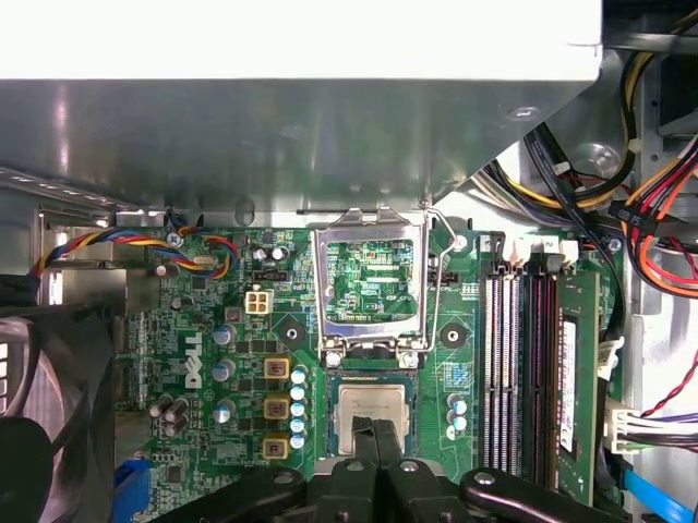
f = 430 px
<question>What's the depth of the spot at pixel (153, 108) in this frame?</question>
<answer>around 7.4 centimeters</answer>
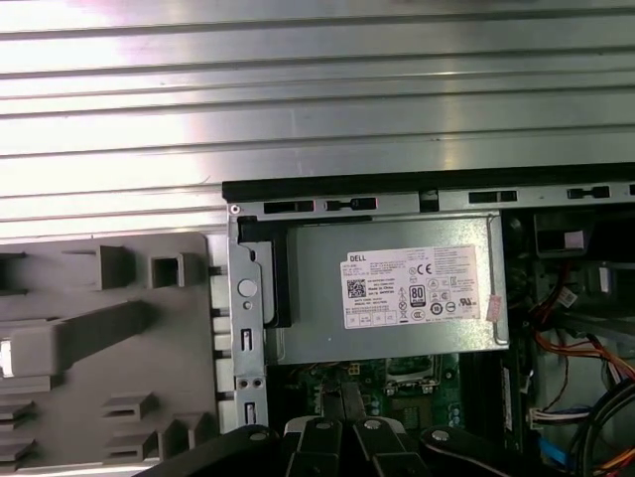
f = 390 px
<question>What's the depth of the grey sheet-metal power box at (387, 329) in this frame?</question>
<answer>around 22.0 centimeters</answer>
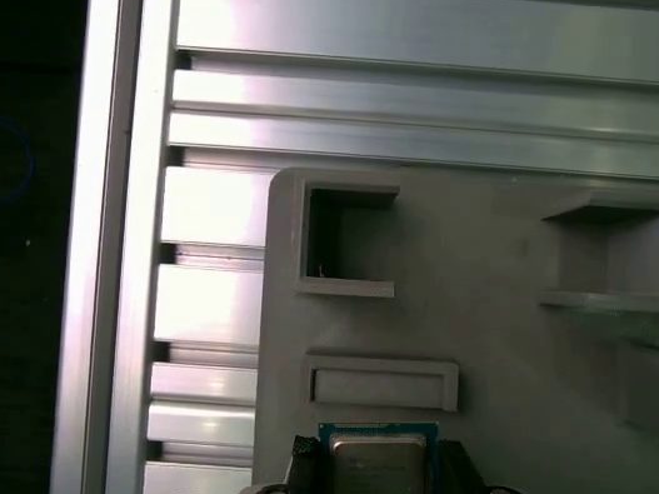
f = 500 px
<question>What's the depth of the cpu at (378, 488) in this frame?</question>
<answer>around 14.4 centimeters</answer>
